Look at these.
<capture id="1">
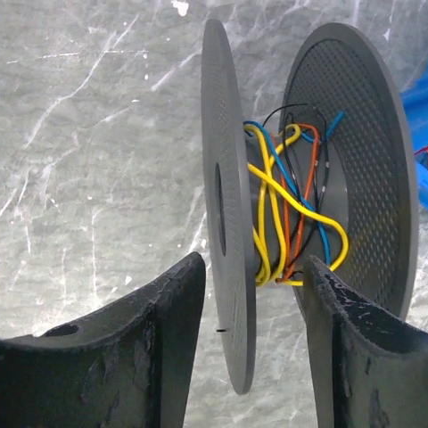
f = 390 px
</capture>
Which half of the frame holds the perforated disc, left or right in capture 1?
right
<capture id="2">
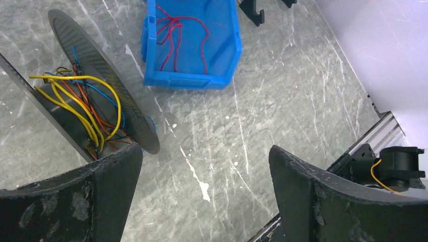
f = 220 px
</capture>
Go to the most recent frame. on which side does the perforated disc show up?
left
